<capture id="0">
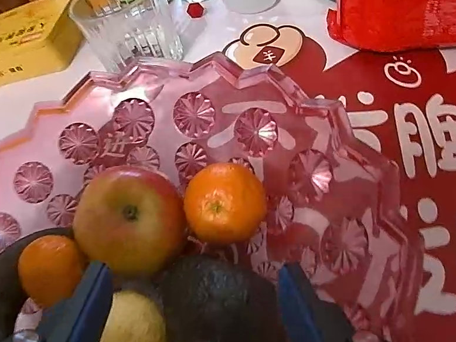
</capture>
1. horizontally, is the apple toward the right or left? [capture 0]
left
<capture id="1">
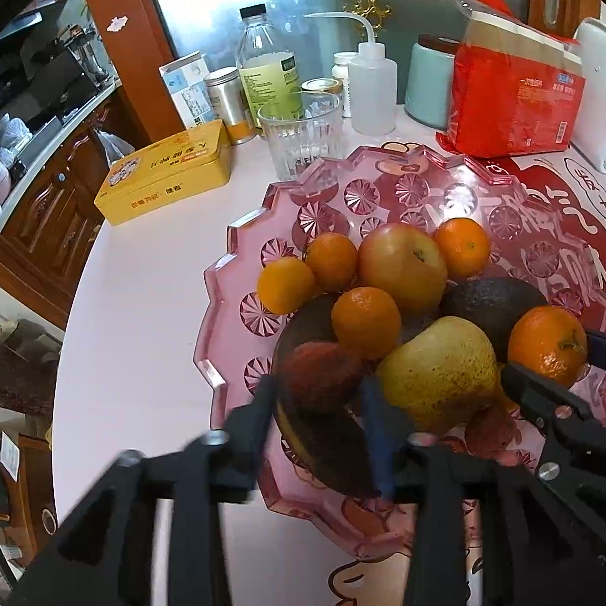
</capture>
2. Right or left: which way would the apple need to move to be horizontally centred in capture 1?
left
